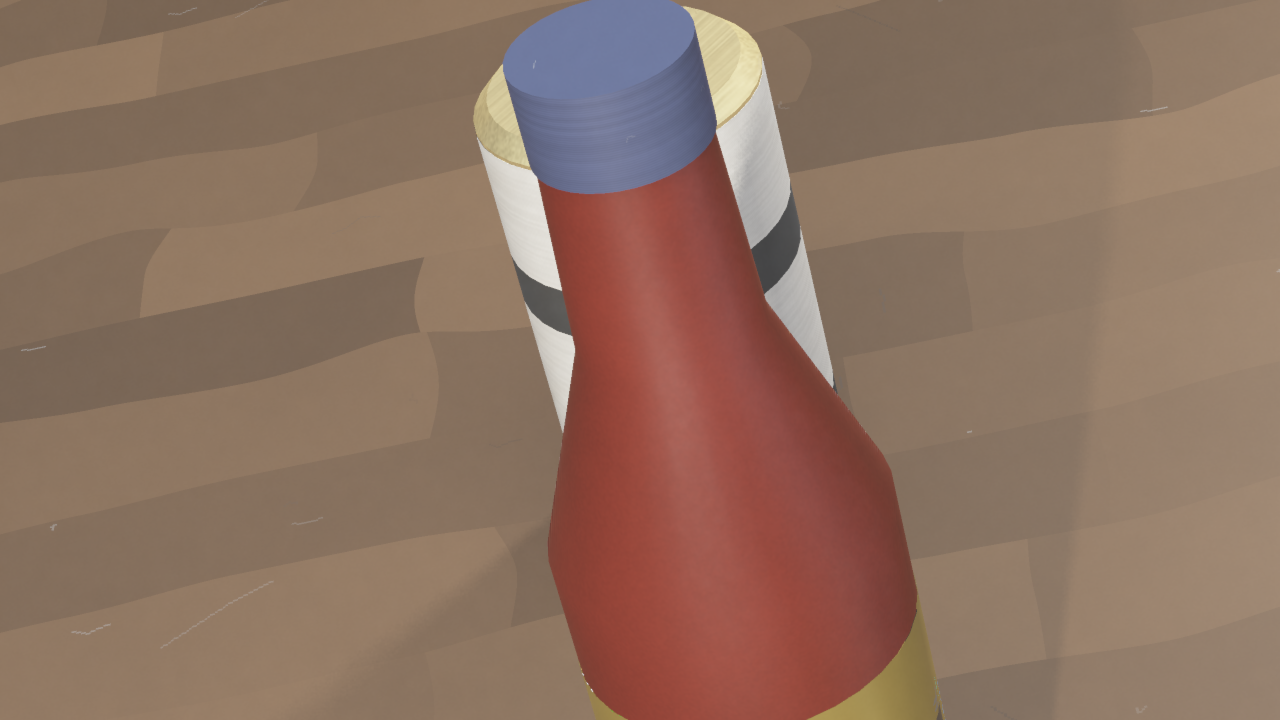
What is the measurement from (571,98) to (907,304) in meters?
0.354

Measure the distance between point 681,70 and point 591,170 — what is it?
20 mm

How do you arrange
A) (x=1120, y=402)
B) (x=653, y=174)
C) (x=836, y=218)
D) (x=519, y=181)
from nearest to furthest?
(x=653, y=174)
(x=519, y=181)
(x=1120, y=402)
(x=836, y=218)

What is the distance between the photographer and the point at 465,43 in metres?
0.968

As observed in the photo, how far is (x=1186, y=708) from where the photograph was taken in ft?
2.158

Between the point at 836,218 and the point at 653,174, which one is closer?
the point at 653,174

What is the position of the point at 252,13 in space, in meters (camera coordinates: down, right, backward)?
(-0.115, -0.128, -1.017)

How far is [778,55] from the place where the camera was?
3.018ft

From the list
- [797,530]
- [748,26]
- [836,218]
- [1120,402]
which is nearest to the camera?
[797,530]

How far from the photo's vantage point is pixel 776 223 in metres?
0.688

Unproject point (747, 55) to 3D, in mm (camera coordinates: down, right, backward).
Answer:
(-67, 24, -679)

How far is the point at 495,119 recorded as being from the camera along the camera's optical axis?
67.8 cm

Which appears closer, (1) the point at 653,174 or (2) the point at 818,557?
(1) the point at 653,174

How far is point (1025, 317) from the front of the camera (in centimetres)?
78.5

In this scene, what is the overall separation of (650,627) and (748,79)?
0.670 ft

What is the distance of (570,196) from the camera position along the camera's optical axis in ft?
1.541

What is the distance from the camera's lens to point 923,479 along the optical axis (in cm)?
74.1

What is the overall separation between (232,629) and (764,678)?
0.277 meters

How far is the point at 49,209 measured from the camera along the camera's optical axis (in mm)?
940

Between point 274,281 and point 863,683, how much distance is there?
40.0cm

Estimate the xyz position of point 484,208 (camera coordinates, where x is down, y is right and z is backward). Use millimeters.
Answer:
(-44, -45, -885)

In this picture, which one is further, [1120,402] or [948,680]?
[1120,402]

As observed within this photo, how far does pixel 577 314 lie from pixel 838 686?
0.078m
